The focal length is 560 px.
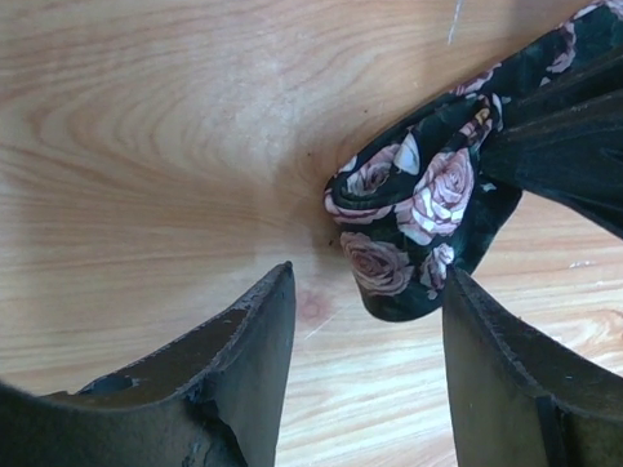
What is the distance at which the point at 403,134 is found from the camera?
0.528 ft

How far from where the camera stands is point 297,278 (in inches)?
6.79

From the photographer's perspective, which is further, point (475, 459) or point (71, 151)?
point (71, 151)

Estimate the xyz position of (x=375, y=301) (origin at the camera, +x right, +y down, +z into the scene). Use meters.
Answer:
(0.018, 0.019, 0.155)

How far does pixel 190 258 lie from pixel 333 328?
0.055 m

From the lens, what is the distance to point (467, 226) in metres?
0.157

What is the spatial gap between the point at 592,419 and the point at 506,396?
2.9cm

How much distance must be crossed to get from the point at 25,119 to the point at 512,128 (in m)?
0.129

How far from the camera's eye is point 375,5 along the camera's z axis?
15.4 centimetres

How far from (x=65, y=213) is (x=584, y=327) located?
222 mm

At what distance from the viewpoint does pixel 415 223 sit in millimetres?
144

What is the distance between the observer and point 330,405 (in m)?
0.195

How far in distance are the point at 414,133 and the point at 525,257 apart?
8.9 centimetres

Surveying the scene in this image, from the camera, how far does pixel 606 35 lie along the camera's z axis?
180mm

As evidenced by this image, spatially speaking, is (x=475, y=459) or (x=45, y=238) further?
(x=45, y=238)

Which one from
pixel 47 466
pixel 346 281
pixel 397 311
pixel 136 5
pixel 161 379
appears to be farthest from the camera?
pixel 346 281

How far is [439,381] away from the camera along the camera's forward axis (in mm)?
216

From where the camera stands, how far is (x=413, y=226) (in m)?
0.144

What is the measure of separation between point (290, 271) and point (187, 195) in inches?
1.37

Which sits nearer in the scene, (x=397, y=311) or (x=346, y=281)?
(x=397, y=311)

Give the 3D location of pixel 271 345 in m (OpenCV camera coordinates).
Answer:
(-0.007, 0.022, 0.111)

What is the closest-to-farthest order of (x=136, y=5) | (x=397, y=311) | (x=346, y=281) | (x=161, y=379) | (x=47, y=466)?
(x=47, y=466)
(x=161, y=379)
(x=136, y=5)
(x=397, y=311)
(x=346, y=281)

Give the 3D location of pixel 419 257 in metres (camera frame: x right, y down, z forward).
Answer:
(0.029, 0.006, 0.147)
